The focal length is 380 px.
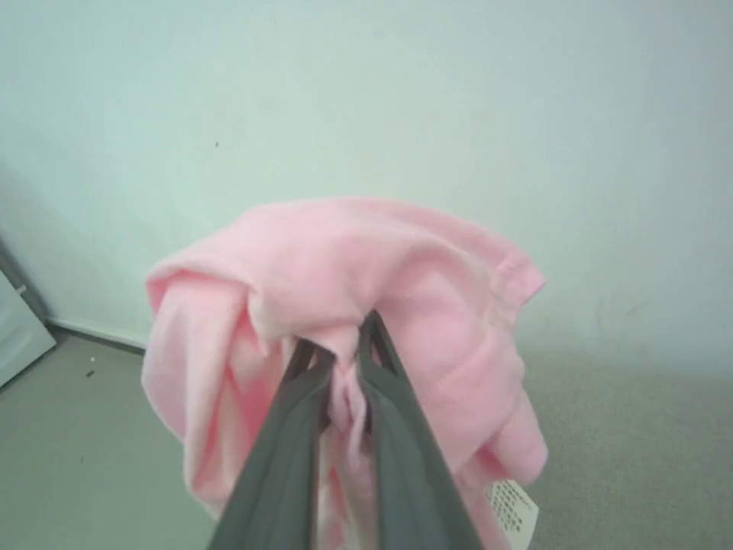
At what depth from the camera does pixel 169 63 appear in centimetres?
49.2

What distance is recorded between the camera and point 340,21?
0.39m

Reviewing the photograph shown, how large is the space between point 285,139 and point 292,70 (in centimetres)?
8.9

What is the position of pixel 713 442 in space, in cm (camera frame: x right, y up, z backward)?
(27.6, -13.4, -29.6)

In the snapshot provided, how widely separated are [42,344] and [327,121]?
1.21 meters

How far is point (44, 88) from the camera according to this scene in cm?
59.8

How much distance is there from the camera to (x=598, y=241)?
43.4cm

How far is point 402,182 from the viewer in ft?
1.58

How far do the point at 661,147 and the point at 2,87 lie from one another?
101.3 cm

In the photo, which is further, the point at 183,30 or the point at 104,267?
the point at 104,267

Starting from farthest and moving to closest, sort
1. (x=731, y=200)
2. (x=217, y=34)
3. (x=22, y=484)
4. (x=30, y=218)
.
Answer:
(x=30, y=218)
(x=22, y=484)
(x=217, y=34)
(x=731, y=200)

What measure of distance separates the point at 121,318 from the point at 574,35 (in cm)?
114.2

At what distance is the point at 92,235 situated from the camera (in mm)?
816

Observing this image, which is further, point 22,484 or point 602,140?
point 22,484

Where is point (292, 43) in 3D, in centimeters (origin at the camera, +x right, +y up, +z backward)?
(-8.5, 26.6, -42.1)

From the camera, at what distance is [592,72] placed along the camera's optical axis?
34.1 centimetres

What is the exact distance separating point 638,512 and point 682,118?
1.092ft

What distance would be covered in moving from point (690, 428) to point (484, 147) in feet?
1.05

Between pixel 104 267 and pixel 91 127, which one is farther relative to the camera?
pixel 104 267

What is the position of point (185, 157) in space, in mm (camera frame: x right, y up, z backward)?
(-286, 185, -581)

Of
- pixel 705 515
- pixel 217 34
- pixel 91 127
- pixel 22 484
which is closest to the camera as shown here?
pixel 705 515

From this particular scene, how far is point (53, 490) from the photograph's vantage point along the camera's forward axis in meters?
0.78

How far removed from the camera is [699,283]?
418 mm
